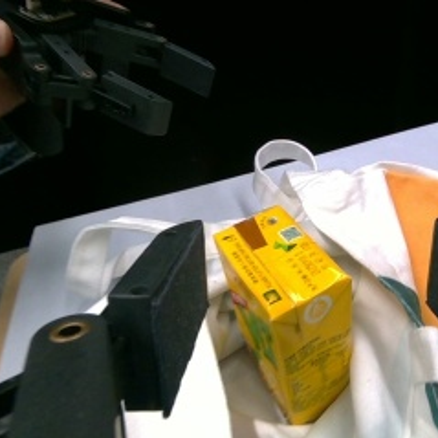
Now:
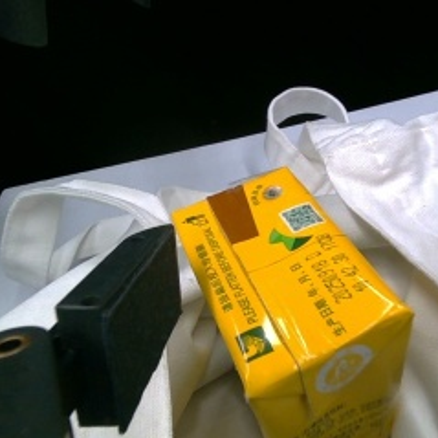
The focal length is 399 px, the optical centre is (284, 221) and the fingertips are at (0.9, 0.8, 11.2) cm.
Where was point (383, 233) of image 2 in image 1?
[341, 245]
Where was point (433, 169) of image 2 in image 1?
[371, 202]
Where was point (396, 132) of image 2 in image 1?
[347, 179]
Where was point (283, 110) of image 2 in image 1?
[265, 157]
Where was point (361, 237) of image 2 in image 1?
[328, 248]
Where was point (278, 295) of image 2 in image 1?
[281, 274]
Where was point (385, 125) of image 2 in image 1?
[340, 174]
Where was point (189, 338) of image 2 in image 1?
[215, 321]
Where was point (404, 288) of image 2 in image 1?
[356, 278]
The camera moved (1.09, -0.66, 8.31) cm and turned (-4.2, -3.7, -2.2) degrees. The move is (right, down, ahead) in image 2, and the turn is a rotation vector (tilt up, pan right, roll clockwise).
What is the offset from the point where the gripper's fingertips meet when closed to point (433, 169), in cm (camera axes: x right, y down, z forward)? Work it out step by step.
Match in image 1: (371, 202)
Lens distortion: small
Without the rotation = (371, 202) rotated by (4.2, 3.7, 2.2) degrees = (400, 176)
Shift in x = 400 - 433 = -33 px
Pixels from centre = 400 - 284 = 116 px
Depth = (focal length · move right - pixels from centre · move ahead) / shift = (399 · 1.09 - 116 · 8.31) / (-33) = (434.91 - 963.96) / (-33) = -529.05 / (-33) = 16.0 cm
Right of the camera = (x - centre x) · depth / focal length = (433 - 284) · 16.0 / 399 = 6.0 cm
Down from the camera = (y - centre y) · depth / focal length = (169 - 221) · 16.0 / 399 = -2.1 cm
Offset = (right, down, depth) - fingertips = (6.0, -2.1, 16.0) - (0.9, 0.8, 11.2) = (5.1, -2.9, 4.8) cm
Between the fingers? no
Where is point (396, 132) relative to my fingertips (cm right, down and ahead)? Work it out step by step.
Match in image 1: (347, 179)
Lens distortion: small, but there's too little parallax to triangulate reliably
Depth by eye ≈ 16.3 cm
Right of the camera = (x - centre x) · depth / focal length = (396 - 284) · 16.3 / 399 = 4.6 cm
Down from the camera = (y - centre y) · depth / focal length = (132 - 221) · 16.3 / 399 = -3.6 cm
Offset = (right, down, depth) - fingertips = (4.6, -3.6, 16.3) - (0.9, 0.8, 11.2) = (3.7, -4.4, 5.1) cm
Between the fingers? no
